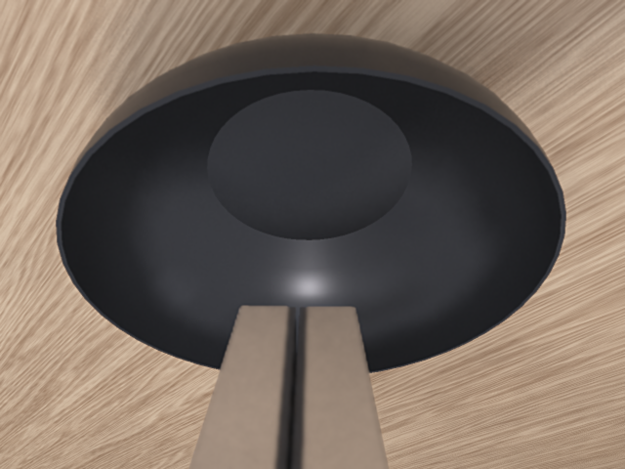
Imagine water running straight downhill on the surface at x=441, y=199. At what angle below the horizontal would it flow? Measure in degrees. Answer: 33°
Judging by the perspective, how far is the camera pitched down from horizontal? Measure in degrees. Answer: 40°
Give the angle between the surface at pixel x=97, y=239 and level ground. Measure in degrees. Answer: 69°
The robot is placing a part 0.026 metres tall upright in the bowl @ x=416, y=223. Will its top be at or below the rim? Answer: yes
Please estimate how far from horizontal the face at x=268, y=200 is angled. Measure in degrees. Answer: 0°
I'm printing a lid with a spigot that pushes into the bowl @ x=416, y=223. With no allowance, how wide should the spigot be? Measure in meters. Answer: 0.150 metres
